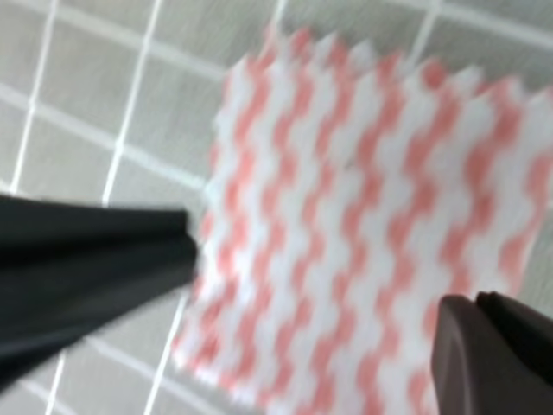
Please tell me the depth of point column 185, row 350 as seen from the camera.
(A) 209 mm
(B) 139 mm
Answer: A
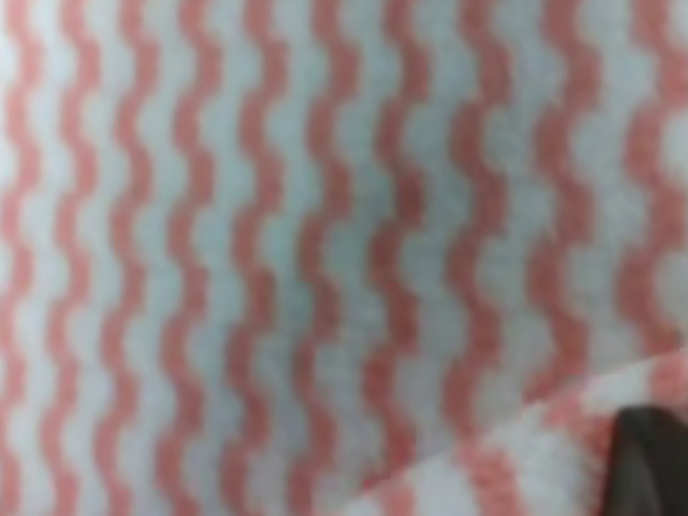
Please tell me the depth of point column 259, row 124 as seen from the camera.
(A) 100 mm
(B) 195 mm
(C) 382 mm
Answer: B
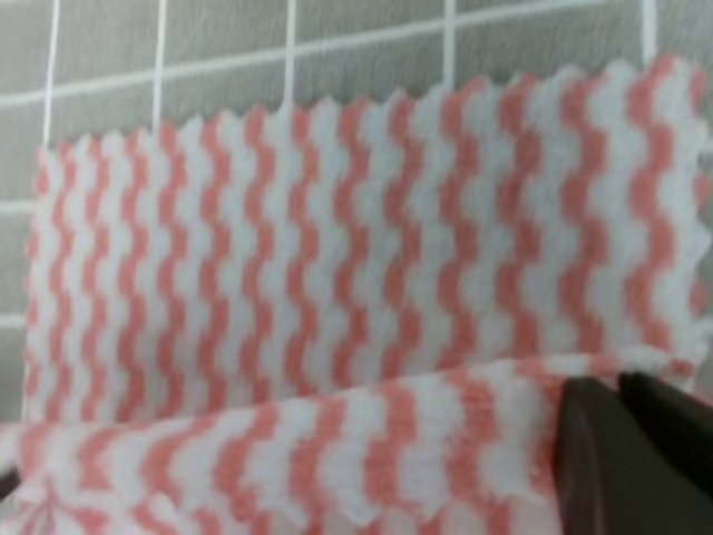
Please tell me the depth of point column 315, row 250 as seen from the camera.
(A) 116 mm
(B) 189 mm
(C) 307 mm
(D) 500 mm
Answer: B
